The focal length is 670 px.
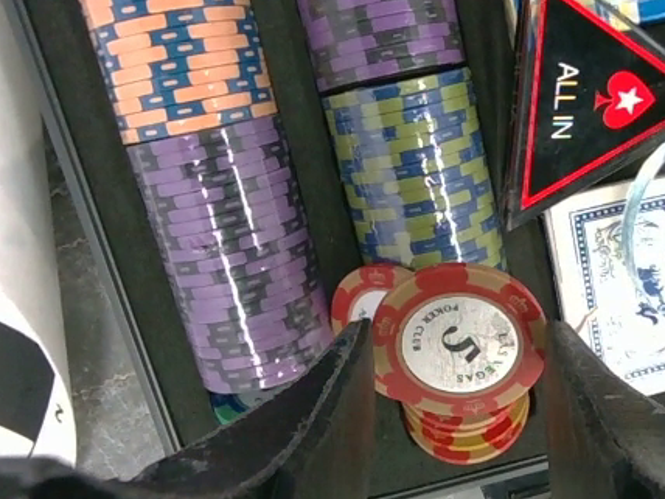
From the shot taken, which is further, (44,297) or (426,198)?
(44,297)

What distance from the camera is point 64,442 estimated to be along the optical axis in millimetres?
252

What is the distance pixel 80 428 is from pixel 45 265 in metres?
0.075

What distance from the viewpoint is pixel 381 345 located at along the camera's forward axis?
15.2 cm

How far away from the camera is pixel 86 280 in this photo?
0.821ft

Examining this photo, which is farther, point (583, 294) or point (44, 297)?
point (44, 297)

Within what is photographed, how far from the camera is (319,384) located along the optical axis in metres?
0.106

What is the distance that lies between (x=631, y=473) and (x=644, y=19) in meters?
0.135

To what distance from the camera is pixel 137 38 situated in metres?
0.164

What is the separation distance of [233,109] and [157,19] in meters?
0.025

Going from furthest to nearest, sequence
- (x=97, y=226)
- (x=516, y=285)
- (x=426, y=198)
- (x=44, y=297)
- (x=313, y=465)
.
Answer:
(x=44, y=297) > (x=97, y=226) > (x=426, y=198) > (x=516, y=285) > (x=313, y=465)

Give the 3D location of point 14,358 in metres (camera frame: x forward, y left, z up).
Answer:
(0.255, 0.106, -0.037)

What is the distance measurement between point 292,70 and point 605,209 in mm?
91

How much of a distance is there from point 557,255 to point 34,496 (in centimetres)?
16.2

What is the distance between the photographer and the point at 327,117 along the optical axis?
17.8 centimetres

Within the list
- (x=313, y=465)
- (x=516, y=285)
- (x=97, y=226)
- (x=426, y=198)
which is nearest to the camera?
(x=313, y=465)

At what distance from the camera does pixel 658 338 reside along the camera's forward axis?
18.2cm

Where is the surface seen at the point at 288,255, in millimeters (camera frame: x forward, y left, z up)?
(180, 10, -2)

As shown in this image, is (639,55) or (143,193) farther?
(143,193)

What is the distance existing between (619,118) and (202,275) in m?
0.114

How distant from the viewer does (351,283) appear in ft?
0.584

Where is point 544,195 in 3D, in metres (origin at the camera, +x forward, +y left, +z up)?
(0.173, -0.057, 0.015)

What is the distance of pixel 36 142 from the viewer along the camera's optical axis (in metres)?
0.214
